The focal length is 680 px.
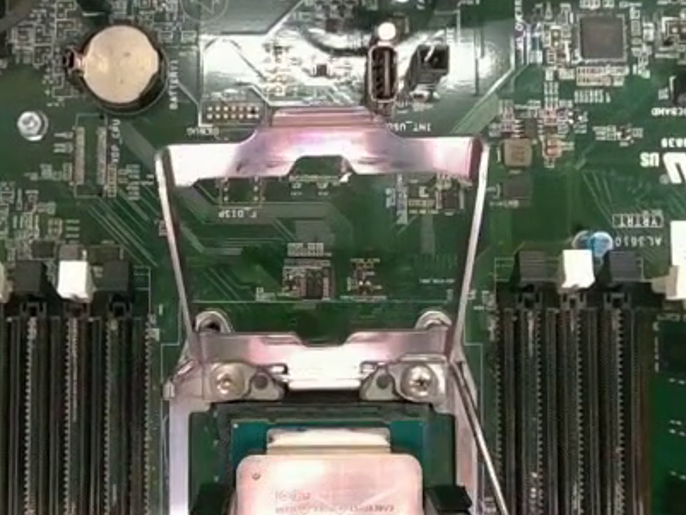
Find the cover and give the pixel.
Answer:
[319,141]

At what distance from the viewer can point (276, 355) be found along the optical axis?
0.164 m

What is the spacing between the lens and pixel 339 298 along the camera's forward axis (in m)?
0.170

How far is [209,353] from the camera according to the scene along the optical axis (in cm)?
16.5

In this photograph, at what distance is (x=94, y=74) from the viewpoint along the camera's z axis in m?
0.164

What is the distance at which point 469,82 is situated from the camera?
0.175m

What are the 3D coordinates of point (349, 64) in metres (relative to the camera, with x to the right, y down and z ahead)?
(0.002, -0.049, 0.173)

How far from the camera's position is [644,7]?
0.179m

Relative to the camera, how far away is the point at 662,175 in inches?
6.95

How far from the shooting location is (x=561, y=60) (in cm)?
17.7

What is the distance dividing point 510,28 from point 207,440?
129 millimetres

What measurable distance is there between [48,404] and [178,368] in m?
0.034

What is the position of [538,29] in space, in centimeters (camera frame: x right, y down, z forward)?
(5.0, -5.8, 17.7)

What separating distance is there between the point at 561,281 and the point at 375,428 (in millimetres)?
54

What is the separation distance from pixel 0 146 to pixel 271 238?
7.4cm
